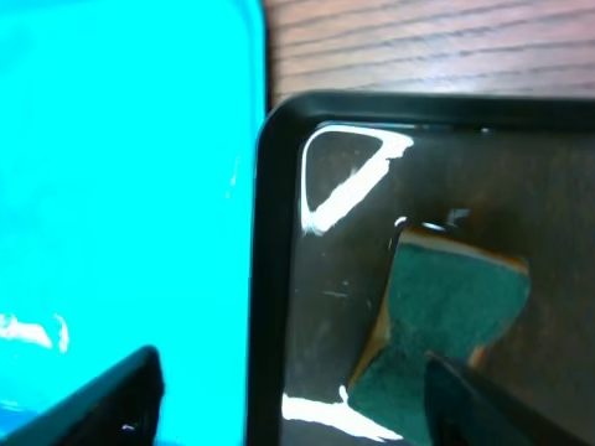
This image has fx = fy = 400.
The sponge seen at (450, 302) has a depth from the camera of 17.2 cm.
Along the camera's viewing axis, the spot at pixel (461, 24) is 18.2 cm out.
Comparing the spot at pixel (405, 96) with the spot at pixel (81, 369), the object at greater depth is the spot at pixel (81, 369).
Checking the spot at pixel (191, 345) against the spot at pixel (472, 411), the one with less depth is the spot at pixel (472, 411).
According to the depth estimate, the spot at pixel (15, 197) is 26.8 cm from the camera.
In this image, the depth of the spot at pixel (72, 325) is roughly 26.9 cm.
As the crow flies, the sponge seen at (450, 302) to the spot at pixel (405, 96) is 8.8 cm.
